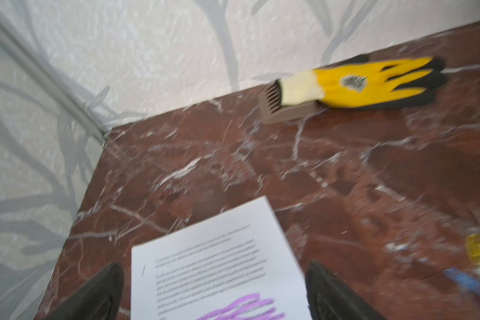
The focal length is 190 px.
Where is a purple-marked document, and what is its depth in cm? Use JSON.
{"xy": [218, 279], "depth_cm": 23.3}
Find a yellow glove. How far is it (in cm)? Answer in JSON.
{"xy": [395, 83], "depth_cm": 29.2}
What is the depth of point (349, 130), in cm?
29.7
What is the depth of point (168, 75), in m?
0.433
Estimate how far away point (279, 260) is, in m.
0.226
